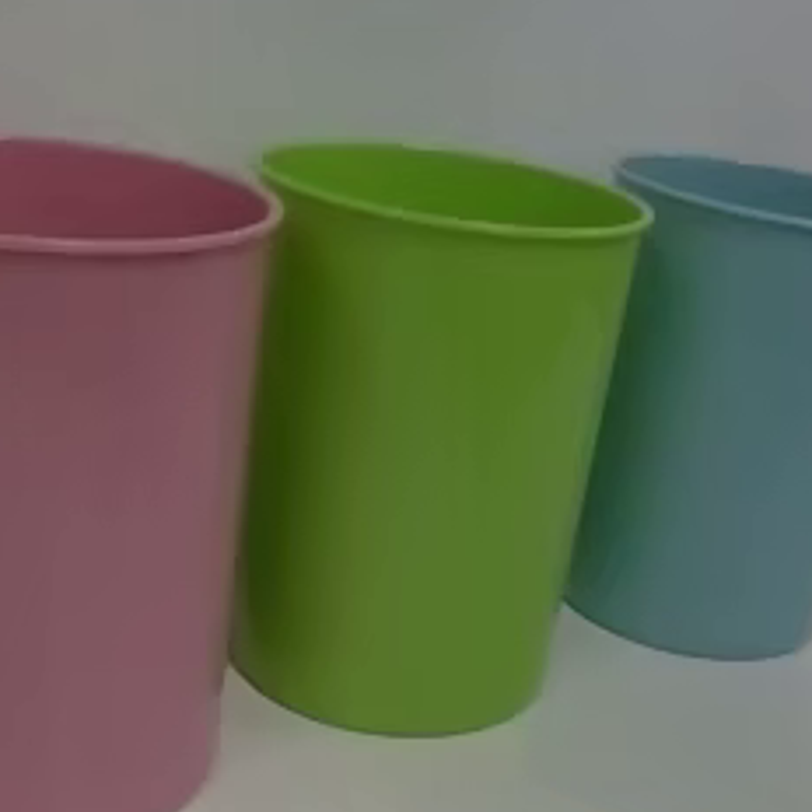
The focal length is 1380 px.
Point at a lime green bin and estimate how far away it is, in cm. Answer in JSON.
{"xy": [432, 383], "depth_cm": 50.4}
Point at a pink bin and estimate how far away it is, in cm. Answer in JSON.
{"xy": [22, 435], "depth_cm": 40.4}
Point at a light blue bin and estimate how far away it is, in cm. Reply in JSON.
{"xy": [757, 358], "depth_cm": 59.9}
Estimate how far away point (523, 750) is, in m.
0.57
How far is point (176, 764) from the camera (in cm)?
48.9
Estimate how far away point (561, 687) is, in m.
0.62
